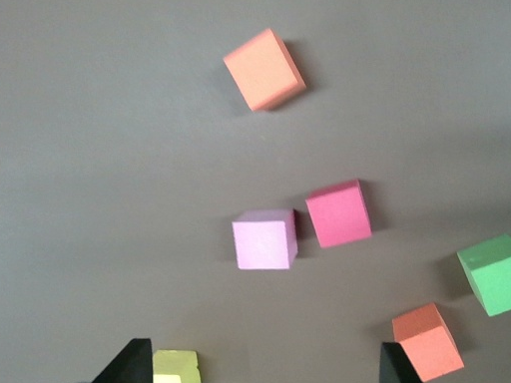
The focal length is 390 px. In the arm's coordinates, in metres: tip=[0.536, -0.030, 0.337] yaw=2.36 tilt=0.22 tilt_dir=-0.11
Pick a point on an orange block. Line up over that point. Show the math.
Orange block: pixel (420, 330)
Spot straight below the gripper: (324, 215)
Gap right in the picture ≈ 0.114 m
Gap up in the picture ≈ -0.142 m
Picture right, in the arm's axes = (cos(yaw), sin(yaw)) = (cos(2.36), sin(2.36)) = (-0.710, 0.704)
Picture up, in the arm's axes = (-sin(yaw), cos(yaw)) = (-0.704, -0.710)
Move = gap right × picture right + gap up × picture up = 0.114 × (-0.710, 0.704) + (-0.142) × (-0.704, -0.710) = (0.019, 0.181) m
Goal = tip + move = (0.536, -0.030) + (0.019, 0.181) = (0.555, 0.151) m
Distance to move = √(0.019² + 0.181²) = 0.182 m
Lined up before the move (within 0.02 m)? 0.182 ≥ 0.02, so no
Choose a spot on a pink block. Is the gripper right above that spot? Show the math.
Pink block: pixel (264, 236)
Spot straight below the gripper: (324, 215)
Gap right in the picture ≈ -0.070 m
Gap up in the picture ≈ -0.027 m
Picture right, in the arm's axes = (cos(yaw), sin(yaw)) = (cos(2.36), sin(2.36)) = (-0.710, 0.704)
Picture up, in the arm's axes = (-sin(yaw), cos(yaw)) = (-0.704, -0.710)
Move = gap right × picture right + gap up × picture up = -0.070 × (-0.710, 0.704) + (-0.027) × (-0.704, -0.710) = (0.069, -0.030) m
Goal = tip + move = (0.536, -0.030) + (0.069, -0.030) = (0.605, -0.060) m
Distance to move = √(0.069² + (-0.030)²) = 0.075 m
Lined up (within 0.02 m)? 0.075 ≥ 0.02, so no
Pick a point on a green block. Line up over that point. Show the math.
Green block: pixel (498, 266)
Spot straight below the gripper: (324, 215)
Gap right in the picture ≈ 0.189 m
Gap up in the picture ≈ -0.053 m
Picture right, in the arm's axes = (cos(yaw), sin(yaw)) = (cos(2.36), sin(2.36)) = (-0.710, 0.704)
Picture up, in the arm's axes = (-sin(yaw), cos(yaw)) = (-0.704, -0.710)
Move = gap right × picture right + gap up × picture up = 0.189 × (-0.710, 0.704) + (-0.053) × (-0.704, -0.710) = (-0.097, 0.171) m
Goal = tip + move = (0.536, -0.030) + (-0.097, 0.171) = (0.439, 0.141) m
Distance to move = √((-0.097)² + 0.171²) = 0.197 m
Lined up before the move (within 0.02 m)? 0.197 ≥ 0.02, so no
